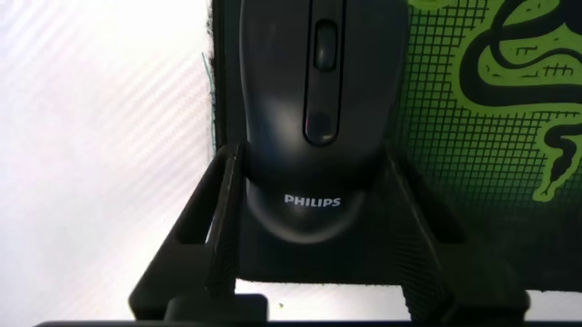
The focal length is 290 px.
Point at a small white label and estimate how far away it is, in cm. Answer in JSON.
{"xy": [316, 203], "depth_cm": 10.7}
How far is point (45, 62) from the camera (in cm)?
12.6
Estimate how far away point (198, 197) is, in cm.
9.6
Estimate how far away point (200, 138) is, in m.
0.137
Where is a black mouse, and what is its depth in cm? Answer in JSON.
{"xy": [324, 45], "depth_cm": 9.0}
